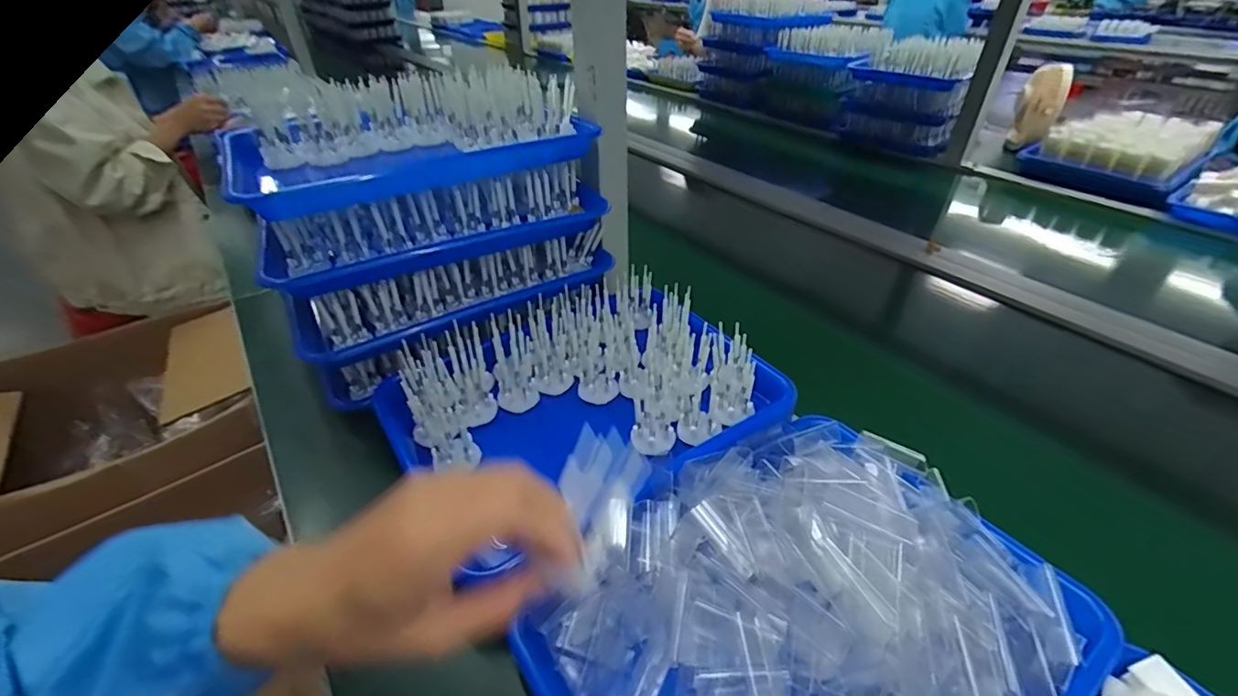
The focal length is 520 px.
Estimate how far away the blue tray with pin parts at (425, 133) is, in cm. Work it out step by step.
Edges: (222, 160), (599, 126)
Actual size ≈ 38.7 cm
Size in pixels = √((599 - 222)² + (160 - 126)²) = 379 px
Depth = focal length × actual size / size in pixels = 520 × 38.7 / 379 = 53.1 cm
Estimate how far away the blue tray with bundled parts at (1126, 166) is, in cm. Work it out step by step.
Edges: (1016, 159), (1237, 119)
Actual size ≈ 44.5 cm
Size in pixels = √((1237 - 1016)² + (159 - 119)²) = 225 px
Depth = focal length × actual size / size in pixels = 520 × 44.5 / 225 = 102.8 cm
